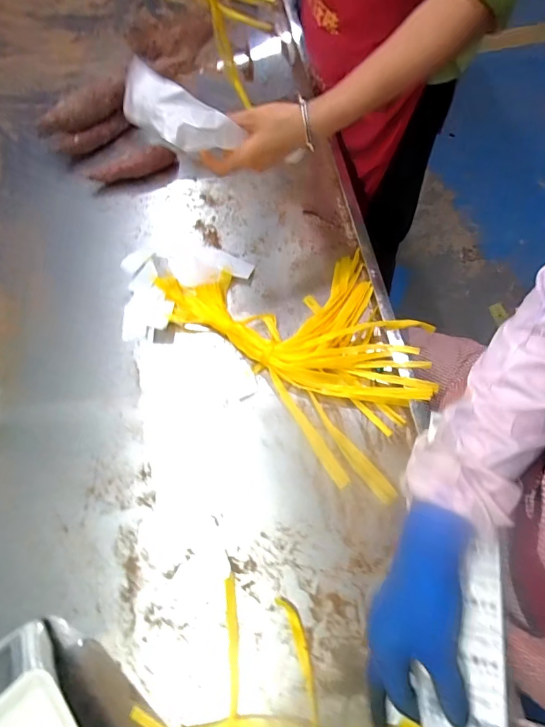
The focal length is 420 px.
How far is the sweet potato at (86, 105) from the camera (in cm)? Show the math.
Opposite edges: (39, 131), (124, 88)
Physical size: about 17.2 cm
Apparent size = sqrt((124 - 39)^2 + (131 - 88)^2) = 95 px
Depth = focal length * physical size / apparent size = 420 * 17.2 / 95 = 76.0 cm
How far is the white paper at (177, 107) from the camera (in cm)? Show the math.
Opposite edges: (128, 67), (243, 141)
Physical size: about 16.0 cm
Apparent size = sqrt((243 - 128)^2 + (141 - 67)^2) = 137 px
Depth = focal length * physical size / apparent size = 420 * 16.0 / 137 = 49.1 cm
